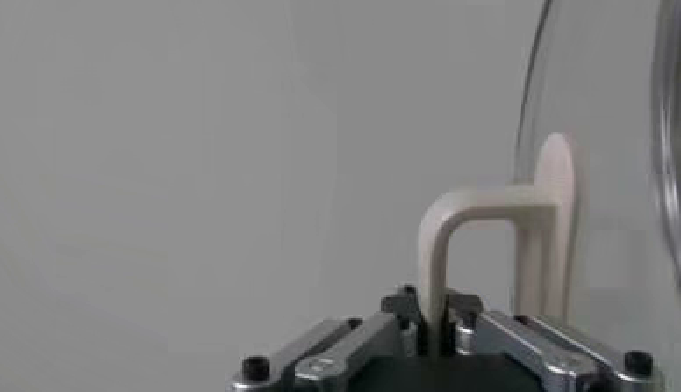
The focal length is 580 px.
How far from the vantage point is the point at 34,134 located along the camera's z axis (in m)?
0.64

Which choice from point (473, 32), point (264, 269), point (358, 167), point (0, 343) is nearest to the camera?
point (473, 32)

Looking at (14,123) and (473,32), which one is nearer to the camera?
(473,32)

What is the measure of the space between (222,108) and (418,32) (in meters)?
0.21

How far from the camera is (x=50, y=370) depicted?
2.276 feet

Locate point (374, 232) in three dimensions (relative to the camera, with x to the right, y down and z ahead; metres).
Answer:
(0.035, 0.036, 0.570)

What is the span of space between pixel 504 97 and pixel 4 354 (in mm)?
625

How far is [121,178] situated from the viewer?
2.062 ft

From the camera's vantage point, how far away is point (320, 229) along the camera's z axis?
58.2 cm

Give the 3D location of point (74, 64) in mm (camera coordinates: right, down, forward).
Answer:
(-273, -137, 617)

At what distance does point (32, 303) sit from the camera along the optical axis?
68.4 cm

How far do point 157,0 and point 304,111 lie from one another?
0.18 meters

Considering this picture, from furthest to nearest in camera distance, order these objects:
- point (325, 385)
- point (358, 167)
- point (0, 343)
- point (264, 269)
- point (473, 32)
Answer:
point (0, 343) → point (264, 269) → point (358, 167) → point (473, 32) → point (325, 385)

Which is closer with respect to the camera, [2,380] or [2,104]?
[2,104]

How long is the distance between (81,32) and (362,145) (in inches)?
12.33

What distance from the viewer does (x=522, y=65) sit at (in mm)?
507

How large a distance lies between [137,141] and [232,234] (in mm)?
138

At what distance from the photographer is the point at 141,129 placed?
0.61m

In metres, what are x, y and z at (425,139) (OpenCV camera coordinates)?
(0.082, -0.053, 0.541)

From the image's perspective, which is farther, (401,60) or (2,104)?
(2,104)

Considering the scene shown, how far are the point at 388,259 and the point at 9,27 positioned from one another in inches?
18.23

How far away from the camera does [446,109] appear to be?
530 mm

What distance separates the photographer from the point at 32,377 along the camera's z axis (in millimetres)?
701
